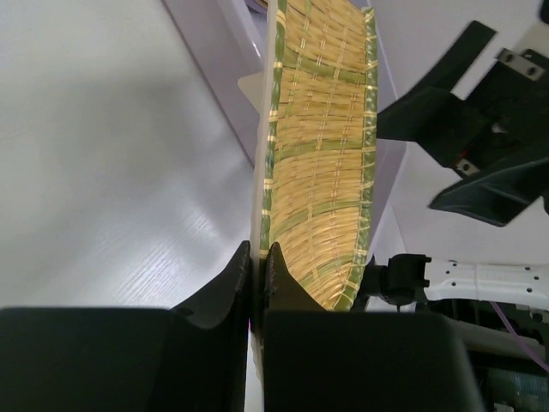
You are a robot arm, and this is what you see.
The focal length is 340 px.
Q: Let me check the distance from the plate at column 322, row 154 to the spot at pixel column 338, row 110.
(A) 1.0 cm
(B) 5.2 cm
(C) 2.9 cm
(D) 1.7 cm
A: C
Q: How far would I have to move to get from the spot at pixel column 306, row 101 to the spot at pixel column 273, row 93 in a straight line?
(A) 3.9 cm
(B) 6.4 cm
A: B
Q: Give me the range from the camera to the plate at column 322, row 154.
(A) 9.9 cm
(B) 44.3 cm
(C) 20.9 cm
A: C
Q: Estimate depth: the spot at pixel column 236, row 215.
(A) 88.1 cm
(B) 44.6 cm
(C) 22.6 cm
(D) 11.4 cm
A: B
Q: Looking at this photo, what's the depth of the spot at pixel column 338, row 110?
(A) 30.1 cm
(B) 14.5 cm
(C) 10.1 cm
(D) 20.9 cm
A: D
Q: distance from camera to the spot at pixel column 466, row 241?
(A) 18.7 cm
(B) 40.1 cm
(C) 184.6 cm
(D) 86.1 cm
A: D
